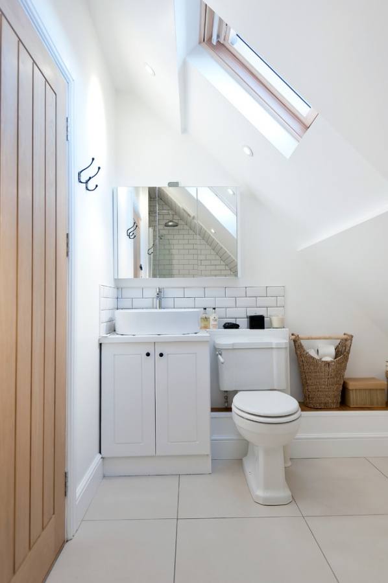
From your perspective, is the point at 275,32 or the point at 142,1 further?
the point at 142,1

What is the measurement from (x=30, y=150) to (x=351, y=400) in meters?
2.46

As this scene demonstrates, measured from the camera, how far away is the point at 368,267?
7.06ft

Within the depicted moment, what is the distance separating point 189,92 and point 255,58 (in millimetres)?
579

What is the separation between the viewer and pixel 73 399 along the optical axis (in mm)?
1756

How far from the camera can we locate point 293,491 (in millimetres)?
2088

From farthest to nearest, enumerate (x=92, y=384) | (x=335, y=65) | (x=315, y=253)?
(x=315, y=253) → (x=92, y=384) → (x=335, y=65)

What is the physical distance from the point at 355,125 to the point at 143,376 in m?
1.70

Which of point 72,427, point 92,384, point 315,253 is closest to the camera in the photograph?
point 72,427

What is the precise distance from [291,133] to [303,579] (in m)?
1.98

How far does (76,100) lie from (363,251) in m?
1.65

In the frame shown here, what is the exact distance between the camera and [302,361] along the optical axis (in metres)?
2.69

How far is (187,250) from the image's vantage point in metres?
2.88

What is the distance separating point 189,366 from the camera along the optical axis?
7.63 ft

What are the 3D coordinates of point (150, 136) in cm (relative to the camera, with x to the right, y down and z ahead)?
(-34, -122, 300)

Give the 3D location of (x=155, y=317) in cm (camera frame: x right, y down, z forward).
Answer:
(-24, 16, 235)

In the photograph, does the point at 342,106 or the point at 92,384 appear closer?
the point at 342,106

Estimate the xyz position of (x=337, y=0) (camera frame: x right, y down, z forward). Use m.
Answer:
(0.41, -0.83, 1.10)

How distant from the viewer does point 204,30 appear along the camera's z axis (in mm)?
2107

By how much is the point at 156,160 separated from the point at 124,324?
1.39m

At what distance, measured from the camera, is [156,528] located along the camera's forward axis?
5.78 ft

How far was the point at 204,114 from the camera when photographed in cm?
256

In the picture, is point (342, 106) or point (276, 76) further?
point (276, 76)
